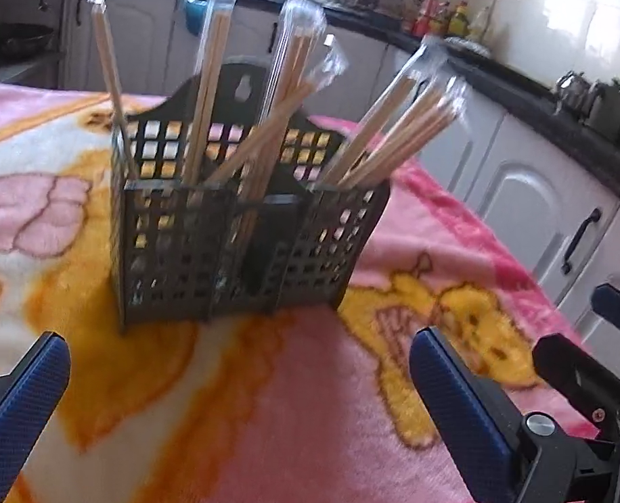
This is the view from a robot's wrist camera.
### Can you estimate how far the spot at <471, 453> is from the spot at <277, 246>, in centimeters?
20.4 centimeters

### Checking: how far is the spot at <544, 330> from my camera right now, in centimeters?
40.2 centimeters

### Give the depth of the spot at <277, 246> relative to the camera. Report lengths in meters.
0.269 meters

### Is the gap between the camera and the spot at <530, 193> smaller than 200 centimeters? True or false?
True

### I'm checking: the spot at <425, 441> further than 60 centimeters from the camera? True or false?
False

